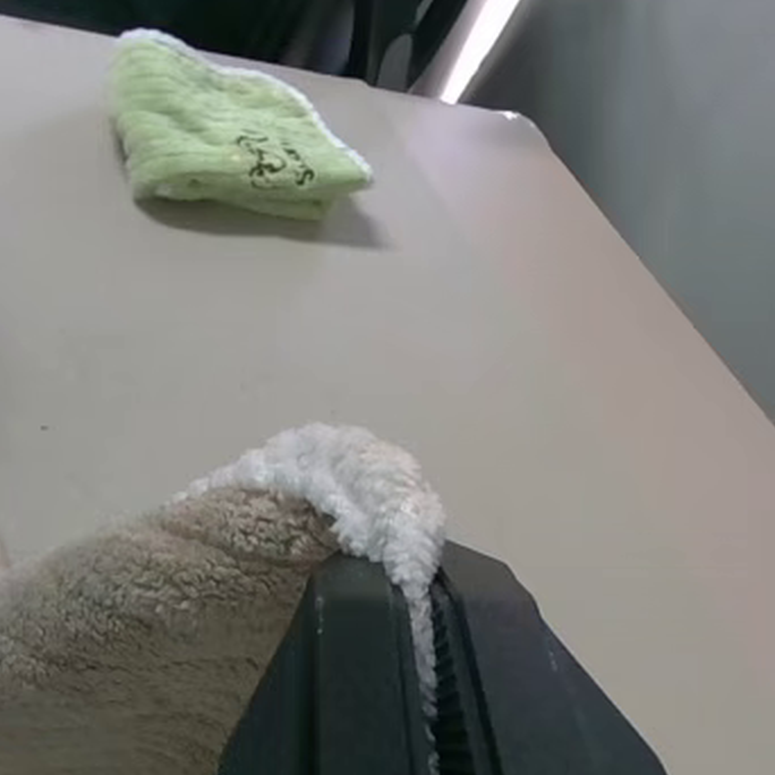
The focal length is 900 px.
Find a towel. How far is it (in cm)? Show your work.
Position in the image: (230, 134)
Edge pixels: (114, 110), (339, 139)
Apparent size = √((339 − 114)² + (139 − 110)²) = 227 px
Actual size ≈ 15.6 cm
Depth = focal length × actual size ÷ apparent size = 900 × 15.6 ÷ 227 = 61.9 cm
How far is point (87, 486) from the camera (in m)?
0.397
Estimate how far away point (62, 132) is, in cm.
58.2
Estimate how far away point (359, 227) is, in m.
0.639
